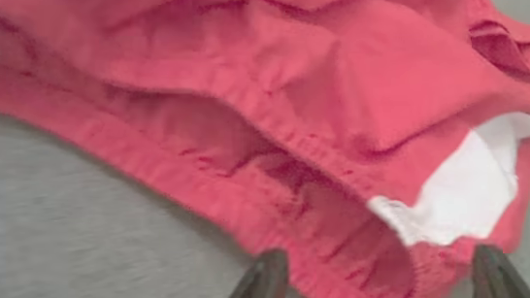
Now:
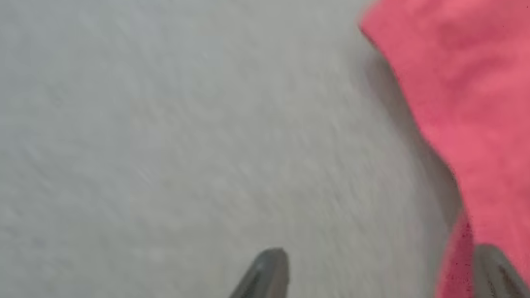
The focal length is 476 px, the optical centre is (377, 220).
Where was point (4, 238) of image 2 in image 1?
out of view
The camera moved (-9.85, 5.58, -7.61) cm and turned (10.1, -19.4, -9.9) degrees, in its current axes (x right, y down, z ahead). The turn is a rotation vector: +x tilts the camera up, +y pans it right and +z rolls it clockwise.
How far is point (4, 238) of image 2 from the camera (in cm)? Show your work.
Match in image 1: out of view, so can't triangulate
Depth by eye: about 15.2 cm
